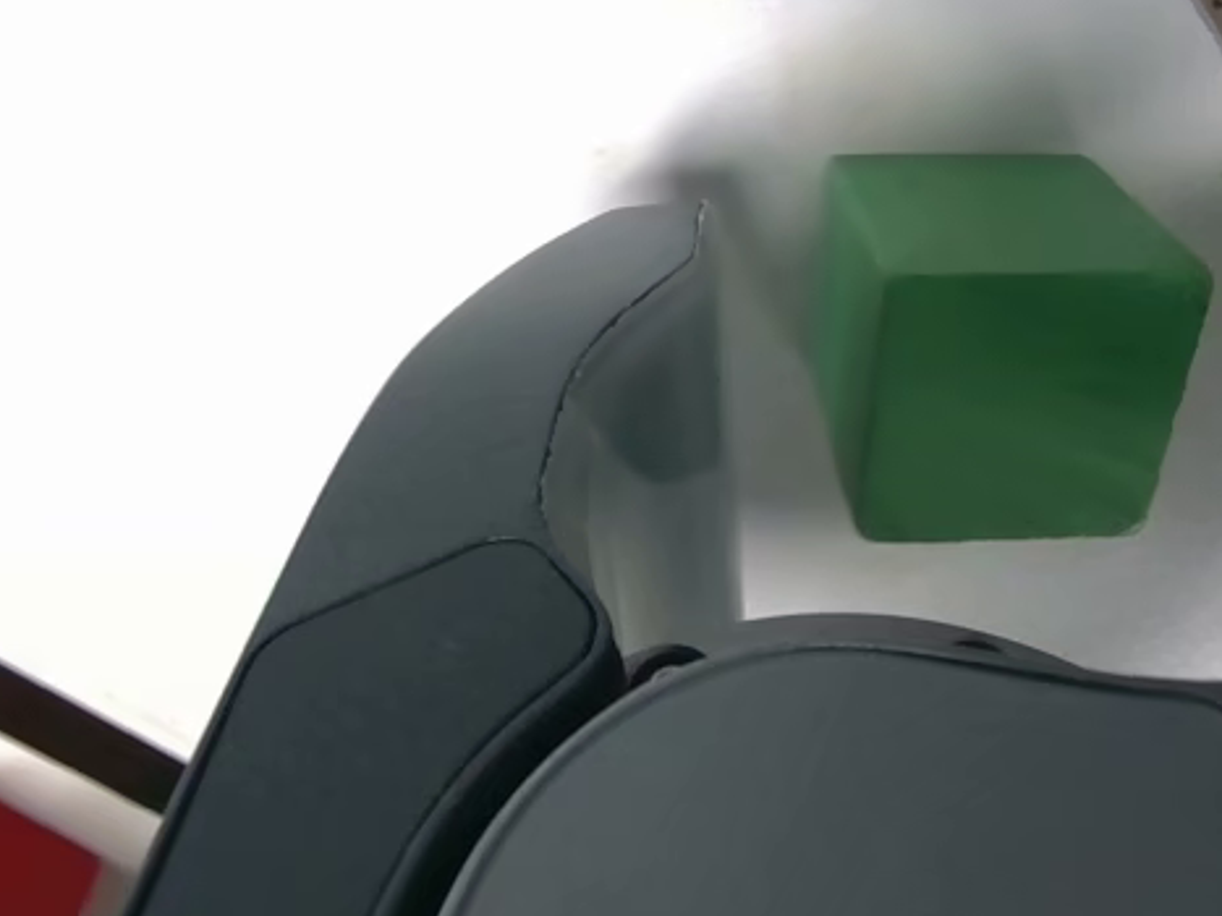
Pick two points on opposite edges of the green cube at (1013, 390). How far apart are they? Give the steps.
Actual size ≈ 5.4 cm
Edges: (1013, 155), (1013, 537)
Apparent size = 537 - 155 = 382 px
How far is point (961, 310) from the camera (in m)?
0.118
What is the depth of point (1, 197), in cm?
14.7
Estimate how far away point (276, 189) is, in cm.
14.9
